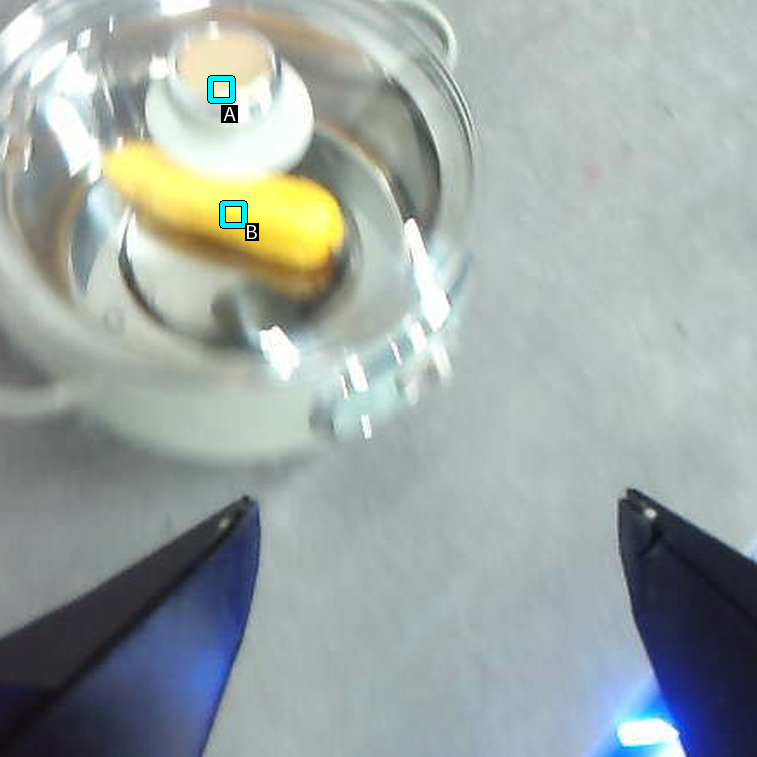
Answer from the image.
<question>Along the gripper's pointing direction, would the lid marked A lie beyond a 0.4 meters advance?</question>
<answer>no</answer>
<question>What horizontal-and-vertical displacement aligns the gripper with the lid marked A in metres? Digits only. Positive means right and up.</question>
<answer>-0.088, +0.062</answer>
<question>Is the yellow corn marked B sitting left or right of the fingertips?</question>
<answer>left</answer>
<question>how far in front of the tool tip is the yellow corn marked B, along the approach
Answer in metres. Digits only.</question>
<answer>0.310</answer>
